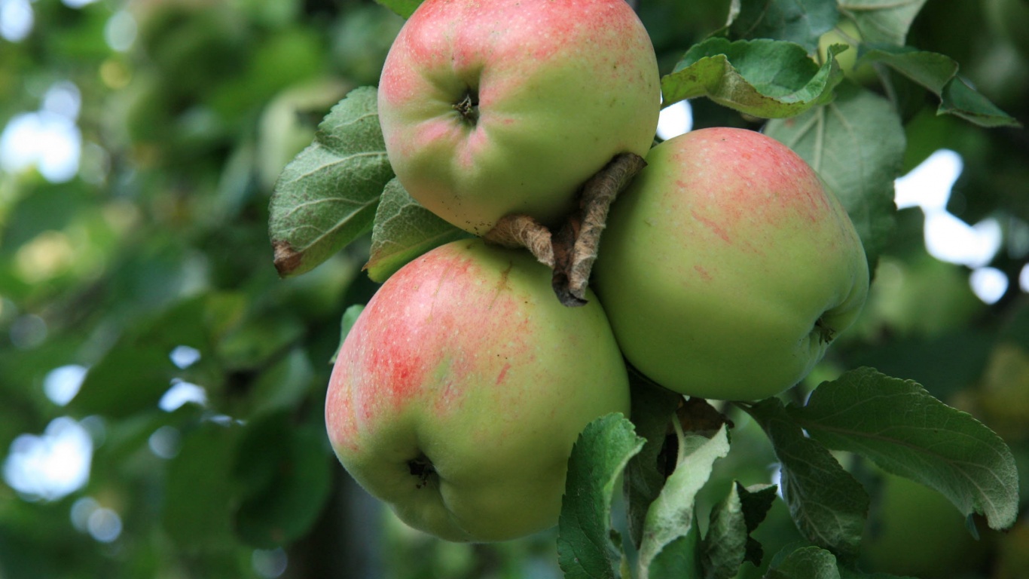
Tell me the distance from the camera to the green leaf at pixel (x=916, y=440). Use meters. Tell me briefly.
Somewhere near 0.349 metres.
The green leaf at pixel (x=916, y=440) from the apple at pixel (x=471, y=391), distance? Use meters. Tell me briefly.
Roughly 0.117 metres in a straight line.
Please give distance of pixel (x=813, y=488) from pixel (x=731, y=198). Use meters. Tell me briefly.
Around 0.081 metres, point to point.
